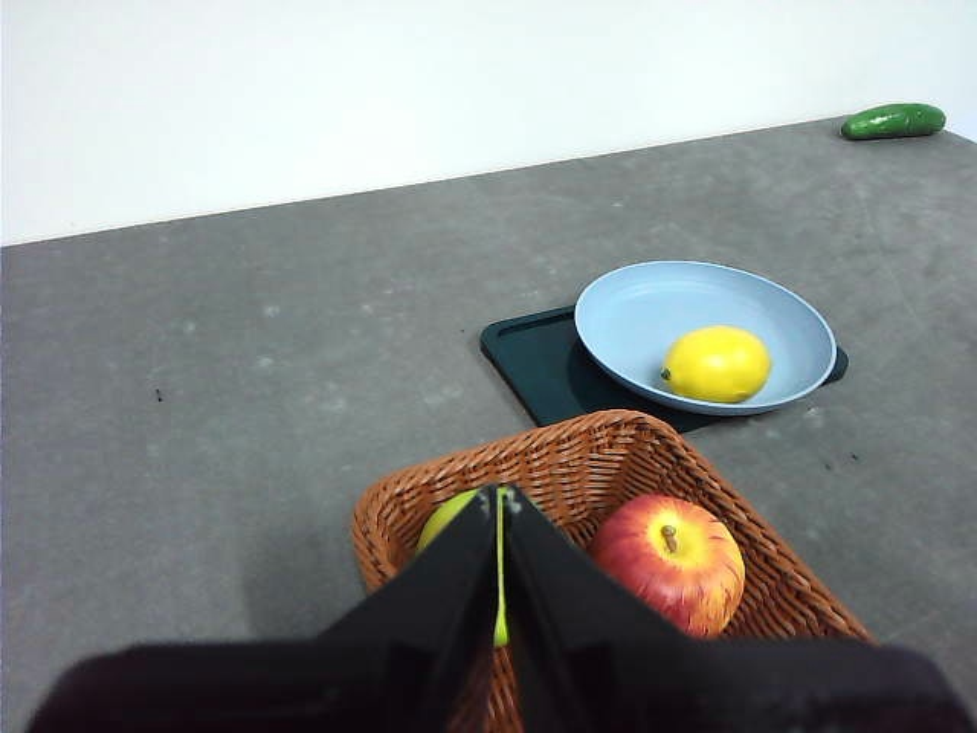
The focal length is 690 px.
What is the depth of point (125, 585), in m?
0.389
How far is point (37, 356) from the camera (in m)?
0.543
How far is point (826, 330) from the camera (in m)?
0.549
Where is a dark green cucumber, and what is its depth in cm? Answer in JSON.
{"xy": [893, 121], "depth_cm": 94.7}
